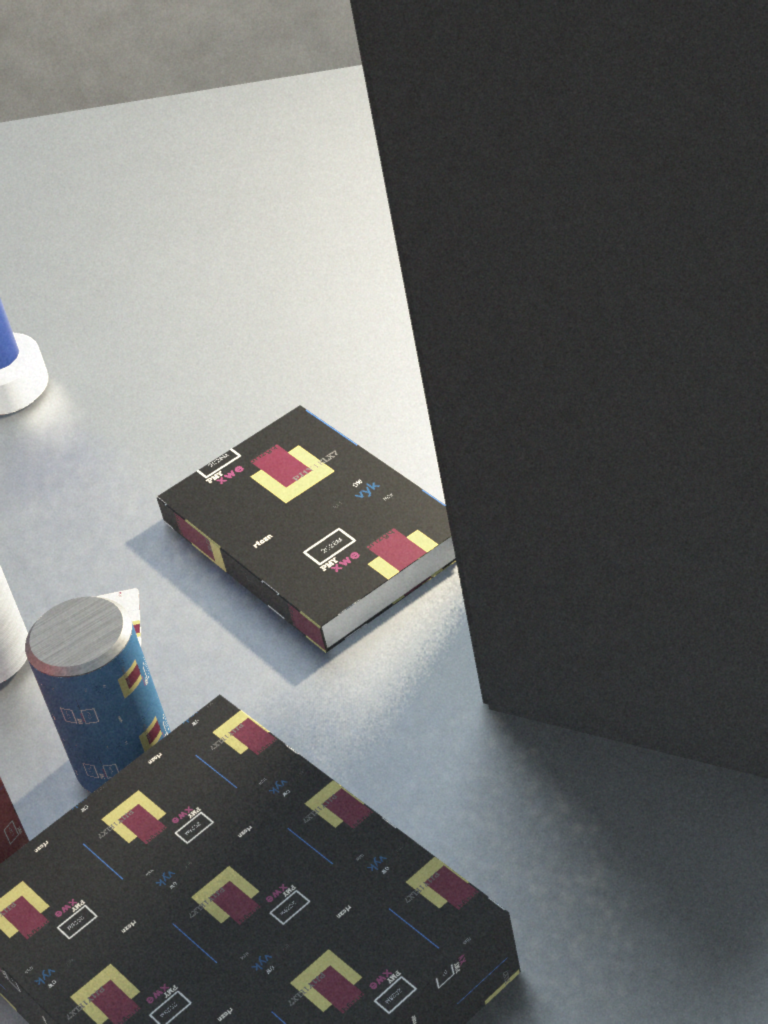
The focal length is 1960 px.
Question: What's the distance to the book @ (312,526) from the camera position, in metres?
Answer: 1.36 m

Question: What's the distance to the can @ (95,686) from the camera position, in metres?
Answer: 1.17 m

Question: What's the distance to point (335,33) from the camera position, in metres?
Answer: 3.62 m

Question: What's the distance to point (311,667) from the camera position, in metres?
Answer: 1.30 m

